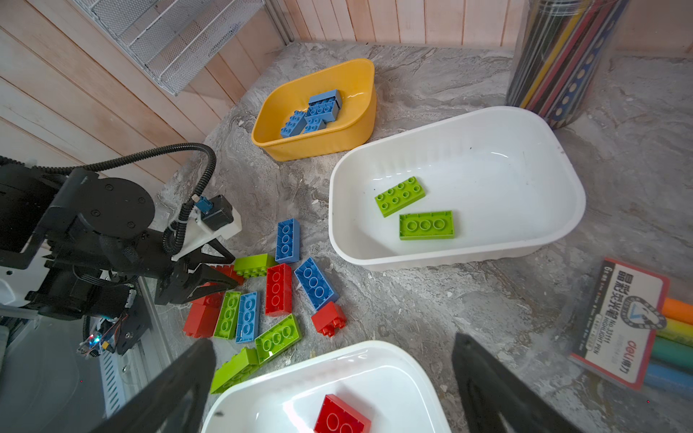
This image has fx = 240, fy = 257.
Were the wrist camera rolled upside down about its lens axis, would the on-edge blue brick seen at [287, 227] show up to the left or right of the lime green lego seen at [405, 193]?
Right
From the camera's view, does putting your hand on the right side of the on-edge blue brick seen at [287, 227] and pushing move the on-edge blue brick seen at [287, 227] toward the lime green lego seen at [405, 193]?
No
